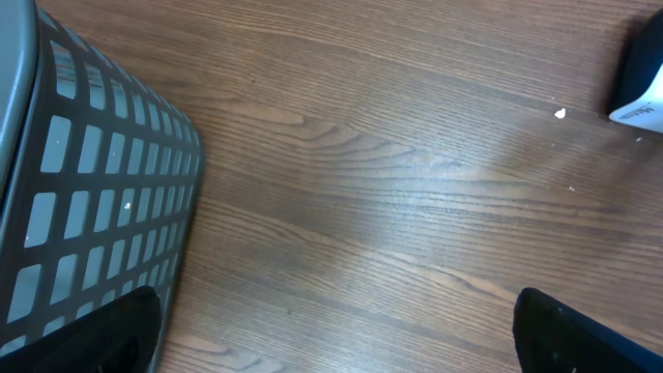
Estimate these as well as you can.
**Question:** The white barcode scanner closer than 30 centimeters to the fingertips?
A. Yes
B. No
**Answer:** B.

